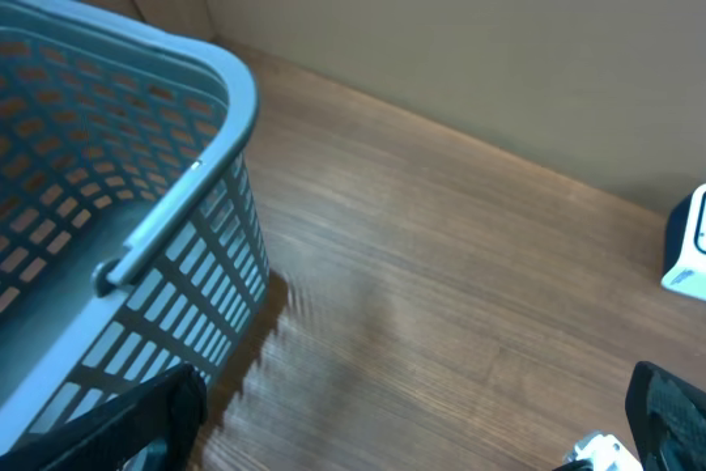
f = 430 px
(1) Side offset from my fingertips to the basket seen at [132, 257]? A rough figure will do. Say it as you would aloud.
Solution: fourteen centimetres left
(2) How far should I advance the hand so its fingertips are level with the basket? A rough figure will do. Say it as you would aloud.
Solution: twelve centimetres
